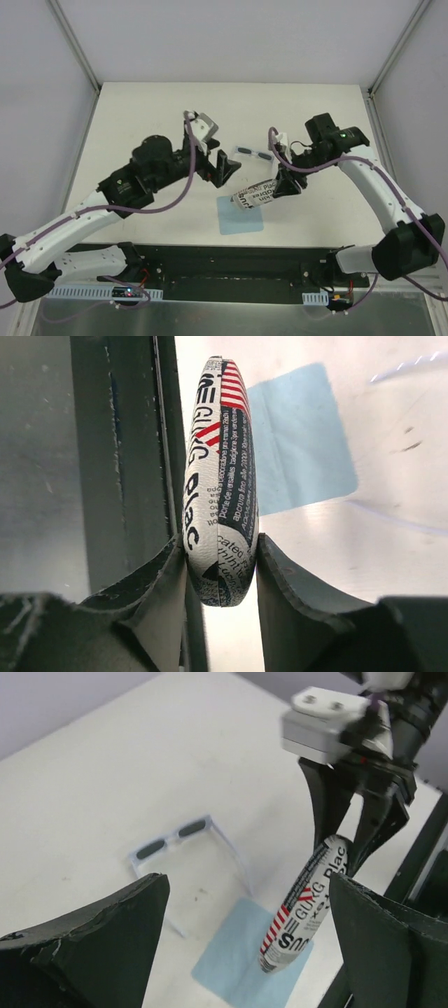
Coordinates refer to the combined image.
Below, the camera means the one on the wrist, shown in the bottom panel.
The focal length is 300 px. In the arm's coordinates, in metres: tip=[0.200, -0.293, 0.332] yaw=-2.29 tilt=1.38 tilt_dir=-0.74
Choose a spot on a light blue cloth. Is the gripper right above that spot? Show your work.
Light blue cloth: at (232, 966)
Going straight down, the gripper lands at: (222, 971)
Error right in the image ≈ 0.013 m
Error up in the image ≈ 0.006 m
Image right, in the arm's axes = (cos(yaw), sin(yaw)) = (cos(-2.29), sin(-2.29)) = (-0.659, -0.752)
Image up, in the arm's axes = (-sin(yaw), cos(yaw)) = (0.752, -0.659)
Move = error right × image right + error up × image up = 0.013 × (-0.659, -0.752) + 0.006 × (0.752, -0.659) = (-0.004, -0.014) m
New position = tip + move = (0.200, -0.293) + (-0.004, -0.014) = (0.196, -0.307) m
Distance to move = √((-0.004)² + (-0.014)²) = 0.015 m
Lined up (within 0.02 m)? 0.015 < 0.02, so yes
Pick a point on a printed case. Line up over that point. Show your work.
Printed case: at (300, 910)
Going straight down, the gripper lands at: (222, 971)
Error right in the image ≈ 0.062 m
Error up in the image ≈ 0.032 m
Image right, in the arm's axes = (cos(yaw), sin(yaw)) = (cos(-2.29), sin(-2.29)) = (-0.659, -0.752)
Image up, in the arm's axes = (-sin(yaw), cos(yaw)) = (0.752, -0.659)
Move = error right × image right + error up × image up = 0.062 × (-0.659, -0.752) + 0.032 × (0.752, -0.659) = (-0.017, -0.068) m
New position = tip + move = (0.200, -0.293) + (-0.017, -0.068) = (0.183, -0.361) m
Distance to move = √((-0.017)² + (-0.068)²) = 0.070 m
Already lined up (within 0.02 m)? 0.070 ≥ 0.02, so no
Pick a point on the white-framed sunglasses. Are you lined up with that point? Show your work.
White-framed sunglasses: at (176, 839)
Going straight down, the gripper lands at: (222, 971)
Error right in the image ≈ -0.089 m
Error up in the image ≈ 0.204 m
Image right, in the arm's axes = (cos(yaw), sin(yaw)) = (cos(-2.29), sin(-2.29)) = (-0.659, -0.752)
Image up, in the arm's axes = (-sin(yaw), cos(yaw)) = (0.752, -0.659)
Move = error right × image right + error up × image up = -0.089 × (-0.659, -0.752) + 0.204 × (0.752, -0.659) = (0.212, -0.068) m
New position = tip + move = (0.200, -0.293) + (0.212, -0.068) = (0.412, -0.361) m
Distance to move = √(0.212² + (-0.068)²) = 0.223 m
Lined up (within 0.02 m)? 0.223 ≥ 0.02, so no
